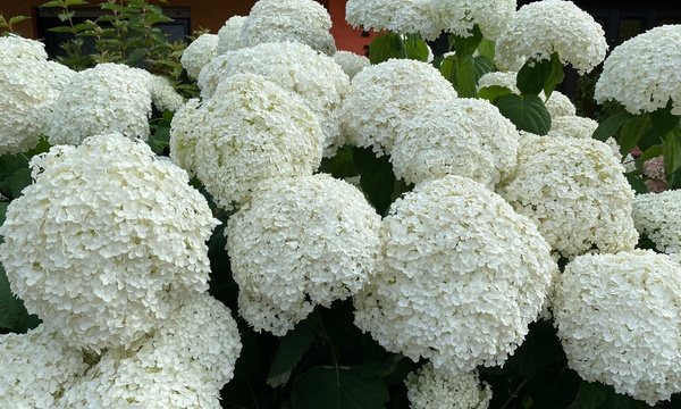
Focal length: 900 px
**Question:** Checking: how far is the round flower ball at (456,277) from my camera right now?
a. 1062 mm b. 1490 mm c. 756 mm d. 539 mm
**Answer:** a

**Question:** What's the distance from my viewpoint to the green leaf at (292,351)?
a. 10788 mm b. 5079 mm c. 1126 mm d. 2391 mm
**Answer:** c

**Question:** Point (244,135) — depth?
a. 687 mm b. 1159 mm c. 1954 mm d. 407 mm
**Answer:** b

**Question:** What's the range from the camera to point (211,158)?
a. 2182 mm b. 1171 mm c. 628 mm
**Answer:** b

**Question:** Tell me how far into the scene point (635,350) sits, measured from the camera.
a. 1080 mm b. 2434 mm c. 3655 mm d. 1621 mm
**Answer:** a

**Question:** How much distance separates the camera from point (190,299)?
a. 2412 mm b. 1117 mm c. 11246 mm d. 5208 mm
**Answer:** b

